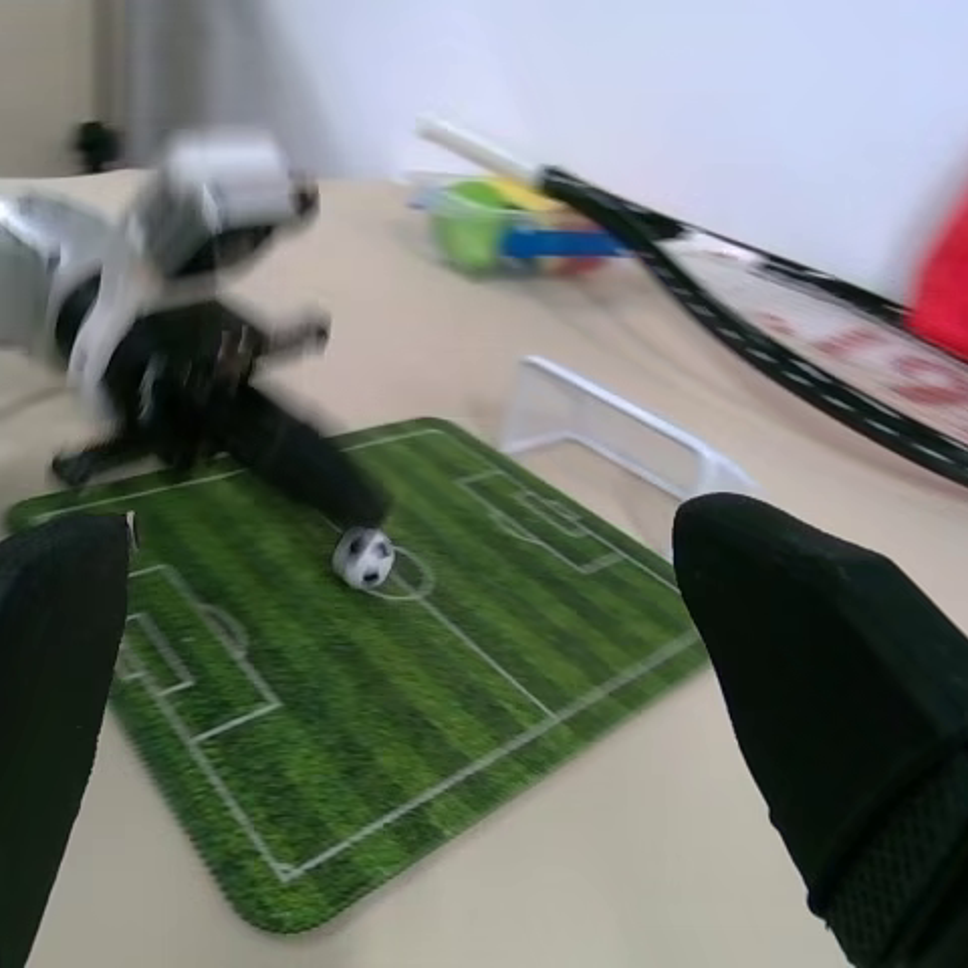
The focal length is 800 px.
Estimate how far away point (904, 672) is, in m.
0.063
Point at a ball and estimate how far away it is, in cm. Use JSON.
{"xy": [361, 557], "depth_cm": 28.4}
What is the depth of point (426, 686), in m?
0.255
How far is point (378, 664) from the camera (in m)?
0.259
